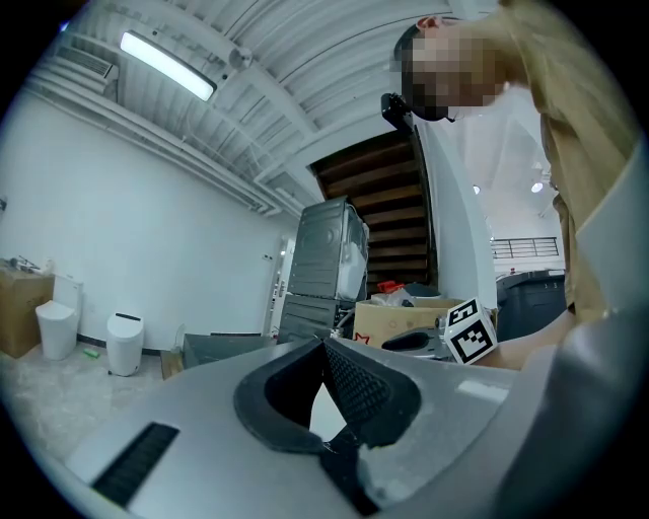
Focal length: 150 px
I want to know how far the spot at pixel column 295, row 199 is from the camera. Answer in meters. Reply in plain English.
In camera coordinates, the spot at pixel column 295, row 199 has a depth of 2.379 metres.
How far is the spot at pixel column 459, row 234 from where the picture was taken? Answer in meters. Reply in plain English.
The image puts the spot at pixel column 459, row 234 at a depth of 0.853 metres.
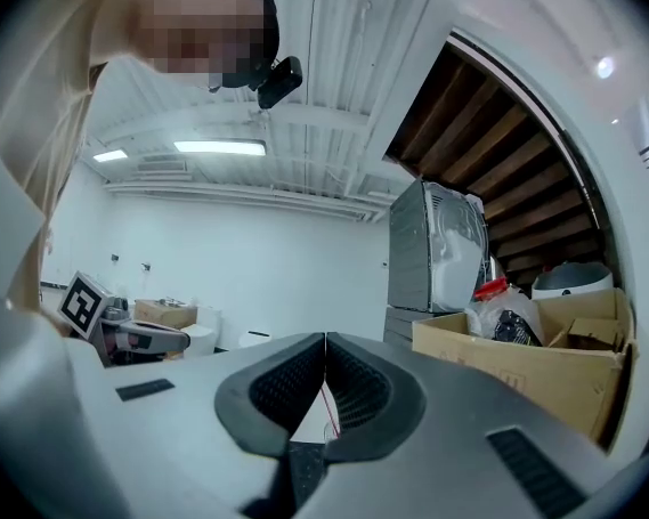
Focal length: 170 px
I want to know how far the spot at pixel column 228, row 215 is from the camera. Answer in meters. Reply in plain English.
In camera coordinates, the spot at pixel column 228, row 215 has a depth of 2.778 metres.
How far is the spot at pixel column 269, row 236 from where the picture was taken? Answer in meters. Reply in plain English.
The image puts the spot at pixel column 269, row 236 at a depth of 2.787 metres.
